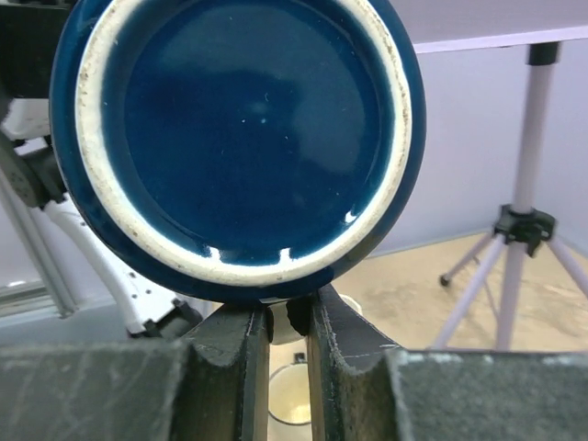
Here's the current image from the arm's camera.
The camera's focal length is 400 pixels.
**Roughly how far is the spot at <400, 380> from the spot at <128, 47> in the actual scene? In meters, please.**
0.086

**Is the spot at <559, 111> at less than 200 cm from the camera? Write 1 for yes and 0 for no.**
1

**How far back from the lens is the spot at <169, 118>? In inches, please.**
3.7

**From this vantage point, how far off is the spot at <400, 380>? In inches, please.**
1.3

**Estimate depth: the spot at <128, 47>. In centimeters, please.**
8.6

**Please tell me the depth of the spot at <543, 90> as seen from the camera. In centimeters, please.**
36.1

